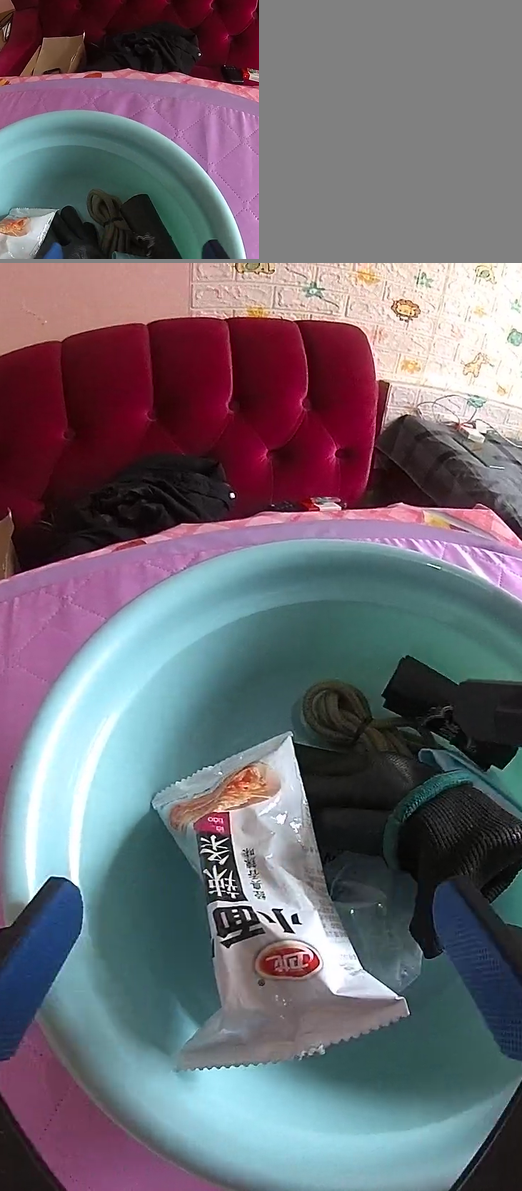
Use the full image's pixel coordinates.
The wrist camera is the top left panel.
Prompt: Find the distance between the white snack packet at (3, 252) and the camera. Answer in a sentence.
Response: Looking through the camera, the white snack packet at (3, 252) is about 147 millimetres away.

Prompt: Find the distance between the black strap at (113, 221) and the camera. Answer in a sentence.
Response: Looking through the camera, the black strap at (113, 221) is about 196 millimetres away.

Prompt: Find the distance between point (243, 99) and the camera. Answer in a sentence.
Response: Looking through the camera, point (243, 99) is about 309 millimetres away.

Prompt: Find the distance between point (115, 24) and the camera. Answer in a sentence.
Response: Looking through the camera, point (115, 24) is about 905 millimetres away.

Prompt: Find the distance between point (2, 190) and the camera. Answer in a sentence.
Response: Looking through the camera, point (2, 190) is about 200 millimetres away.

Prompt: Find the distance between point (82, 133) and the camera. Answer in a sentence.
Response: Looking through the camera, point (82, 133) is about 189 millimetres away.

